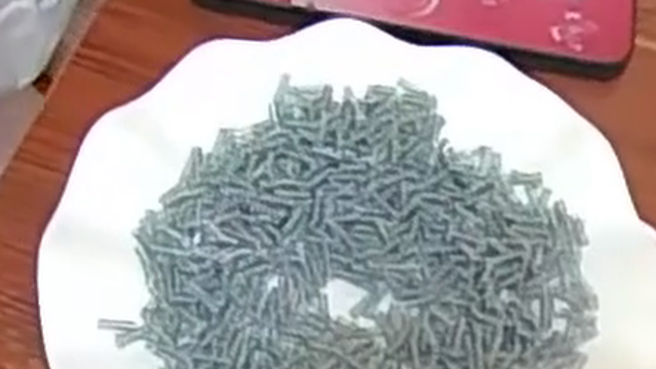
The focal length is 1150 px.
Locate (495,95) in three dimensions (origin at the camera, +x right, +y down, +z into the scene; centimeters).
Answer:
(5.7, -3.0, 40.0)

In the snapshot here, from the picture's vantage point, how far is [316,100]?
395 mm

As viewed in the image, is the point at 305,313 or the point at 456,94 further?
the point at 456,94

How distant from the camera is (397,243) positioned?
37.4 cm

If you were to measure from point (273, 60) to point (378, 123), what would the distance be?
0.045m

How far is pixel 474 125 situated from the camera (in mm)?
394

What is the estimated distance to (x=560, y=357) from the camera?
0.356 m

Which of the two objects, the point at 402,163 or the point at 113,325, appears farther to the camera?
the point at 402,163

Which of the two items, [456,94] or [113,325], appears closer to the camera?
[113,325]

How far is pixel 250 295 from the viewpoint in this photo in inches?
14.20

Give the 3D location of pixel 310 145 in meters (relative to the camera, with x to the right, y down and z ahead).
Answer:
(-0.006, -0.013, 0.381)

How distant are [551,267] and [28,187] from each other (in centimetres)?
17.5

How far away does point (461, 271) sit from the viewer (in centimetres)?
37.0

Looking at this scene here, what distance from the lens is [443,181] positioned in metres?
0.383

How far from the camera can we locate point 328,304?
367 mm

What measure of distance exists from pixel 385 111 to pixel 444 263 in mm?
56

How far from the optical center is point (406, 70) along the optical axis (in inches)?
15.91

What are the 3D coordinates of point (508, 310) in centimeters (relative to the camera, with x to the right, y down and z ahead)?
(5.6, 3.9, 36.3)

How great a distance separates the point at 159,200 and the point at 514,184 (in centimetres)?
11.7

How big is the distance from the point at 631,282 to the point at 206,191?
13.5 cm
